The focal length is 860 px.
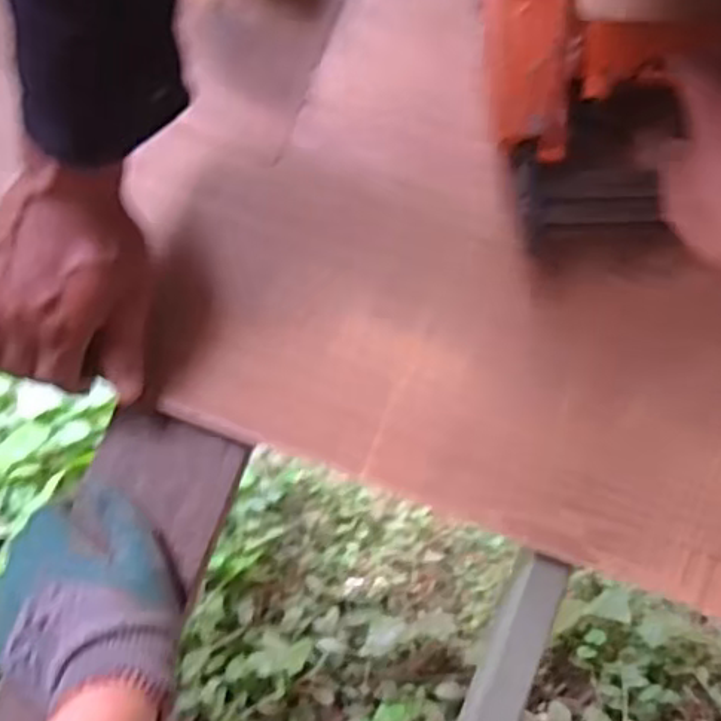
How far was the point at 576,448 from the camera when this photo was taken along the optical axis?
534mm

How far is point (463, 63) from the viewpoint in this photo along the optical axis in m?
0.56

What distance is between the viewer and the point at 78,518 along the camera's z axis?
545 mm

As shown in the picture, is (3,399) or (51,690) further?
(3,399)

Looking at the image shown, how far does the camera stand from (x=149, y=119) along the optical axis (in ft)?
1.54

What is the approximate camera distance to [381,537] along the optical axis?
183.6cm

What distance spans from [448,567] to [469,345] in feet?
4.33

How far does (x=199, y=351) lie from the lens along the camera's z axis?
0.55 meters

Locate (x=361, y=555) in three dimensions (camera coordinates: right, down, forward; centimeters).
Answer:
(0.9, 39.2, 174.8)

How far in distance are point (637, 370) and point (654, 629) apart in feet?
4.24

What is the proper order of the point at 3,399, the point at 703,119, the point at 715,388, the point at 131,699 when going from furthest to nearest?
the point at 3,399, the point at 715,388, the point at 131,699, the point at 703,119

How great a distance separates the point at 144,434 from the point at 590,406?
0.926ft

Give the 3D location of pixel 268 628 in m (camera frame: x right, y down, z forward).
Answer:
(-0.160, 0.479, 1.570)

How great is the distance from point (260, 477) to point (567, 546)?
1171 mm

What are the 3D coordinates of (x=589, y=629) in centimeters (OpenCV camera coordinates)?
(43.8, 51.0, 161.4)

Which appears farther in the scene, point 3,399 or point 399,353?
point 3,399

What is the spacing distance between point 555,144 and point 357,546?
139.7 cm

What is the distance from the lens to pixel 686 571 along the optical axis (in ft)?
1.71

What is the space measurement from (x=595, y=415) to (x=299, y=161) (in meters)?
0.25

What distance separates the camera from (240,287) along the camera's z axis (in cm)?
55.3

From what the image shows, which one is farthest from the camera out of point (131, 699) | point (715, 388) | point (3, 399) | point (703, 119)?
point (3, 399)

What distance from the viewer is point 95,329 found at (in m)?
0.53

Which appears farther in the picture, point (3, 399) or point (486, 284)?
point (3, 399)
